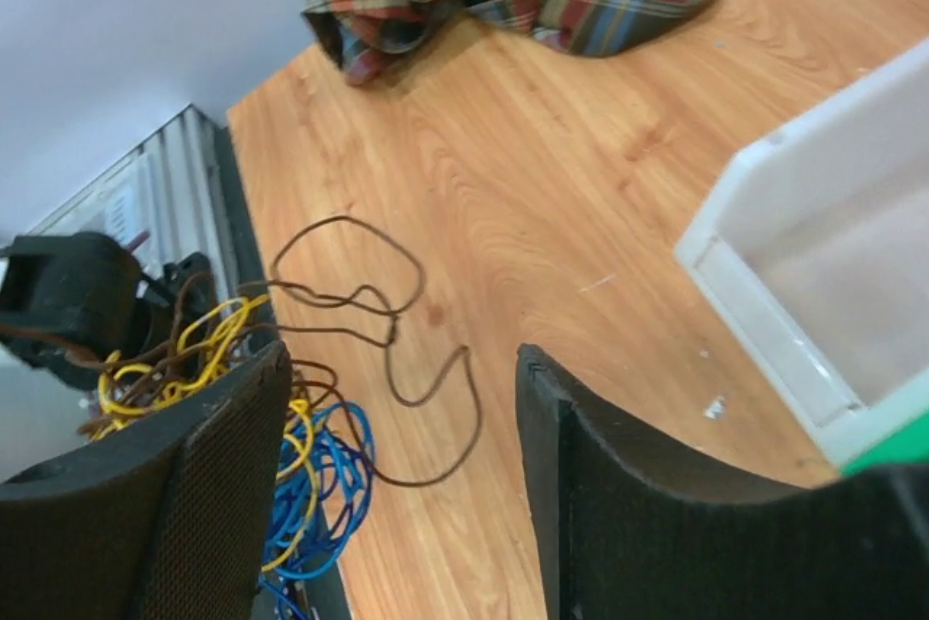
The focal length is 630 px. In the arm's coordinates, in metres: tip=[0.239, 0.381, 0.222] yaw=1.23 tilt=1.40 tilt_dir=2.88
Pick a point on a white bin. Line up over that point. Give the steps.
White bin: at (864, 247)
Spot straight below the gripper: (598, 499)
Gap right in the image ~ 0.144 m
Gap up in the image ~ 0.104 m
Image right, in the arm's axes = (cos(yaw), sin(yaw)) = (cos(1.23), sin(1.23)) = (0.334, 0.942)
Image up, in the arm's axes = (-sin(yaw), cos(yaw)) = (-0.942, 0.334)
Move = gap right * image right + gap up * image up = 0.144 * (0.334, 0.942) + 0.104 * (-0.942, 0.334) = (-0.050, 0.170) m
Target = tip + move = (0.239, 0.381) + (-0.050, 0.170) = (0.189, 0.551) m
Distance to move = sqrt((-0.050)**2 + 0.170**2) = 0.177 m
Lined up before the move (within 0.02 m)? 0.177 >= 0.02, so no
